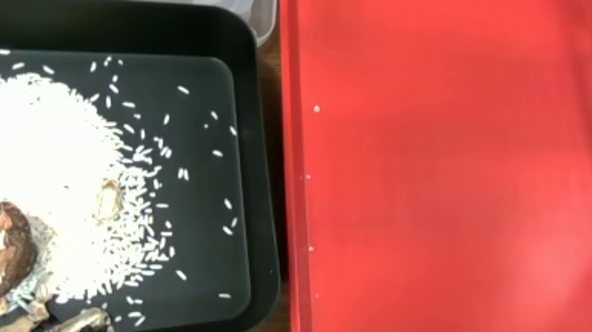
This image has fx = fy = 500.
At what distance from the camera does the point at 374,171 appear? [centimeters]
approximately 33.0 centimeters
Work out how far the point at 420,112 is from the camera's viewpoint. [centimeters]
approximately 35.2 centimeters
Need depth of the point at 577,143 from the camera. [centimeters]
approximately 37.2 centimeters
Which is farther out, the point at 68,309 or the point at 580,326?
the point at 580,326
Estimate the distance between the camera and the point at 183,57. [centimeters]
approximately 33.1 centimeters
